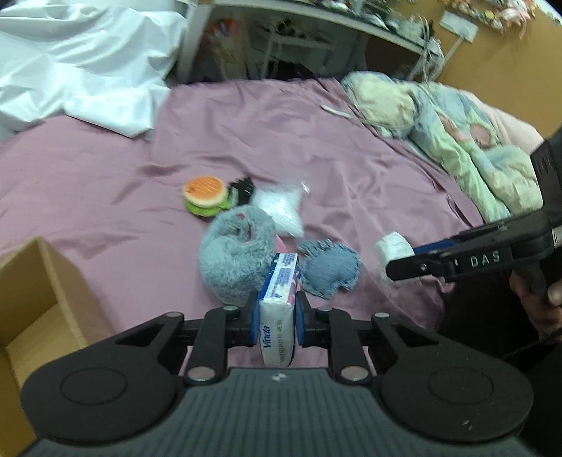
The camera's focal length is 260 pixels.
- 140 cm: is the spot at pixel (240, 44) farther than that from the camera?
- no
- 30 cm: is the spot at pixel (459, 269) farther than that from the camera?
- no
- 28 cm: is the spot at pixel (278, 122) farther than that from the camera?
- yes
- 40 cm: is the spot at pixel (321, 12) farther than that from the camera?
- yes
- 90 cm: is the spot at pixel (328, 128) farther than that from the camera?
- no
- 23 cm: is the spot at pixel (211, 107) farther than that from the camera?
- yes
